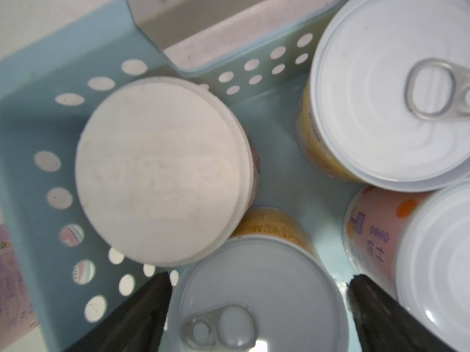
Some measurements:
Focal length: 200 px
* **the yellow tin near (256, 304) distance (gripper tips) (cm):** 1.2
